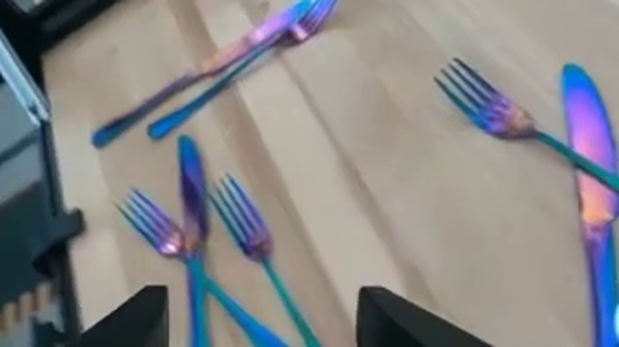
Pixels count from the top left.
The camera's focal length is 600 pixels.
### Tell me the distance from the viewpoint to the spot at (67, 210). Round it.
around 0.50 meters

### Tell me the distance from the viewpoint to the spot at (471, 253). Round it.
around 0.36 meters

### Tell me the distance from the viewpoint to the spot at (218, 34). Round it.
around 0.55 meters

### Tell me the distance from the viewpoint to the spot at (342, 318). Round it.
around 0.37 meters

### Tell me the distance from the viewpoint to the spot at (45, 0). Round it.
around 0.68 meters

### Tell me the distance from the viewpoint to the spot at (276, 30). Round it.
around 0.52 meters

